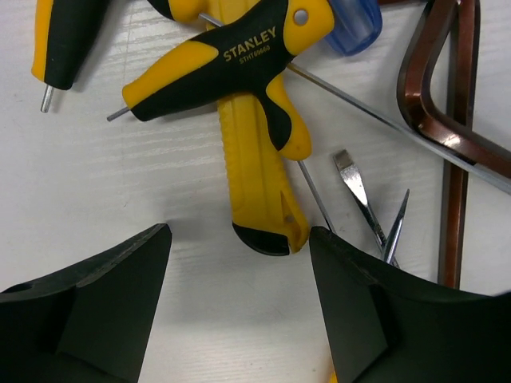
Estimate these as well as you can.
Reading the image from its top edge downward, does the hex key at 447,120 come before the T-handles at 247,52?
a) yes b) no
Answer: b)
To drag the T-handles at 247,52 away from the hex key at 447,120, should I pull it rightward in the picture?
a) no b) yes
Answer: a)
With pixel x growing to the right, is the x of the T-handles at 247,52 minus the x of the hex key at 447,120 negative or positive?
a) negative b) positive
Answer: a)
